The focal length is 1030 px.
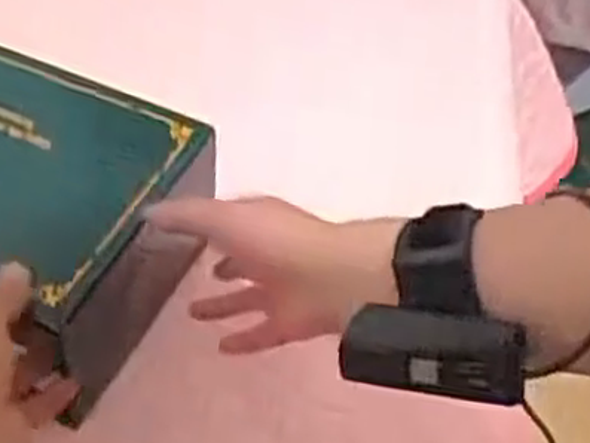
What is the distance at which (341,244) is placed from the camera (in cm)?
47.5

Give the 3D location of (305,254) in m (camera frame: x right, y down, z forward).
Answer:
(0.005, 0.016, 0.482)

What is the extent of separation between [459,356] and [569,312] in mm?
49

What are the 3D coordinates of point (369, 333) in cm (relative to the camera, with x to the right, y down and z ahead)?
(3.0, 4.5, 41.1)

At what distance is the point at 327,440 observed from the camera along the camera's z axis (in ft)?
1.984

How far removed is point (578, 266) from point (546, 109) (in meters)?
0.642

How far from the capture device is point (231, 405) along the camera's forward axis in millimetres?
608

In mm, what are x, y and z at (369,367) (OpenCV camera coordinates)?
(30, 59, 414)

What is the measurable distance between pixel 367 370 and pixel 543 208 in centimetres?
10.1

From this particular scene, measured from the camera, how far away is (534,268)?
428mm

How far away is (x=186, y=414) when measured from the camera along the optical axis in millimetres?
600

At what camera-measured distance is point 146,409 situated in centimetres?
60.5

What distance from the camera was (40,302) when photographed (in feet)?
1.739

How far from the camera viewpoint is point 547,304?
418 millimetres

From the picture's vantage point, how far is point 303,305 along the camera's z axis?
489mm
